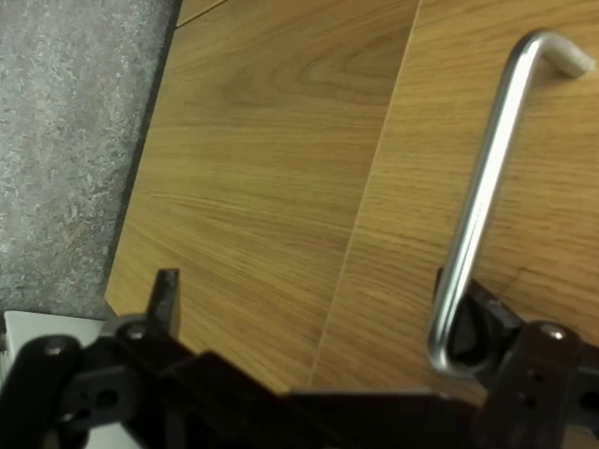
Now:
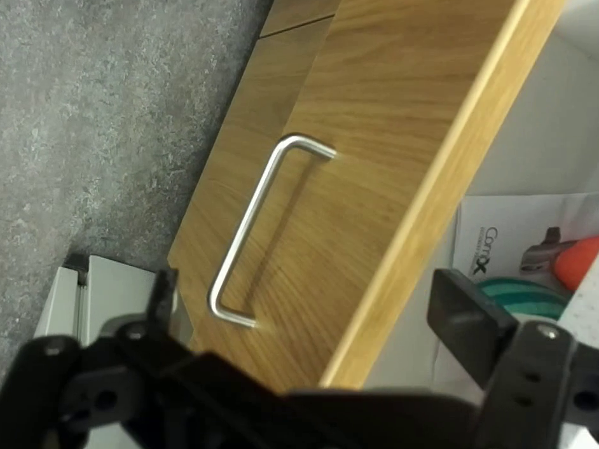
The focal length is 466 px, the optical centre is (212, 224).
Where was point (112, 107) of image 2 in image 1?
[10, 126]
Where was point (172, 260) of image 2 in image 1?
[112, 298]
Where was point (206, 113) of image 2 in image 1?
[124, 123]
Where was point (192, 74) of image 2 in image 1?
[102, 78]
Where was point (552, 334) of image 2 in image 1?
on the gripper
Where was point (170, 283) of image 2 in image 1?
on the gripper
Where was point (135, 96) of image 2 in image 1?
[37, 110]
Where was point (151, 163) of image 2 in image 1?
[67, 188]
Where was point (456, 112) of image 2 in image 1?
out of view
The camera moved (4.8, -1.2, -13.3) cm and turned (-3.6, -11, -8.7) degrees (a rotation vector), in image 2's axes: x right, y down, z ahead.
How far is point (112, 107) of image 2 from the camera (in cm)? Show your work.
Same point in image 1: (10, 126)
Lens distortion: small
Without the rotation = (10, 126) rotated by (3.6, 11, 8.7) degrees = (125, 80)
Parallax in y = 80 - 107 = -27 px
Pixels from centre = 80 - 224 = -144 px
Depth = (focal length * move down - pixels from centre * move ahead) / parallax = (466 * (-1.2) - (-144) * (-13.3)) / (-27) = (-559.2 - 1915.2) / (-27) = -2474.4 / (-27) = 91.6 cm
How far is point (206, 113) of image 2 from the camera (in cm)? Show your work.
Same point in image 1: (124, 123)
Lens distortion: small
Without the rotation = (124, 123) rotated by (3.6, 11, 8.7) degrees = (232, 88)
Parallax in x = 232 - 206 = 26 px
Pixels from centre = 232 - 212 = 20 px
Depth = (focal length * move right - pixels from centre * move ahead) / parallax = (466 * 4.8 - 20 * (-13.3)) / 26 = (2236.8 - (-266)) / 26 = 2502.8 / 26 = 96.3 cm
